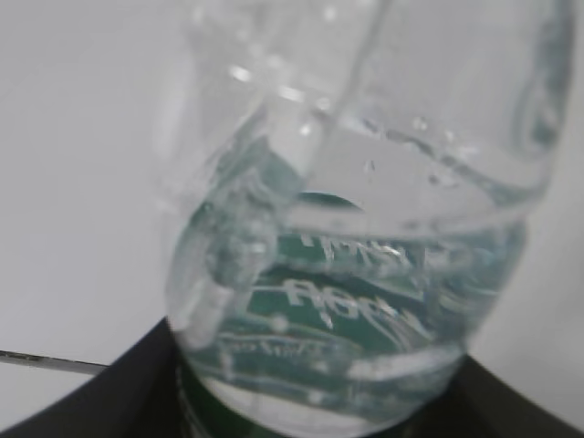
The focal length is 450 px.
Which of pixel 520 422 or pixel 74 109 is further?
pixel 74 109

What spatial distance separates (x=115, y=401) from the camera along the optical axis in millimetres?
73

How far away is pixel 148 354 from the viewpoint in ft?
0.290

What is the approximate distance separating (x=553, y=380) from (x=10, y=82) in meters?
0.317

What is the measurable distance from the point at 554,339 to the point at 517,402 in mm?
174

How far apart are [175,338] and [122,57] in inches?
8.04

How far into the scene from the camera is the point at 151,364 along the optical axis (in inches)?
3.33

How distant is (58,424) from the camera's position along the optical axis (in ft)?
0.217

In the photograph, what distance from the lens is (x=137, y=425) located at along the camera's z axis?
0.067 metres

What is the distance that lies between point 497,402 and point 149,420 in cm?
5.6

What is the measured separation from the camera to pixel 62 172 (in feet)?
0.856

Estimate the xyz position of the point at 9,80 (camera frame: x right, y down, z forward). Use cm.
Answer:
(-15.3, -6.7, 24.6)

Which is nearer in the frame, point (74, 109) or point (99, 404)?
point (99, 404)

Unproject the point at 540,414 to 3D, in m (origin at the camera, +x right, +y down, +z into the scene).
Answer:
(0.040, 0.034, 0.073)

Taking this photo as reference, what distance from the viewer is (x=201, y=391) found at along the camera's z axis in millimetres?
96

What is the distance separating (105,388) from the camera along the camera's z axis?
0.077m
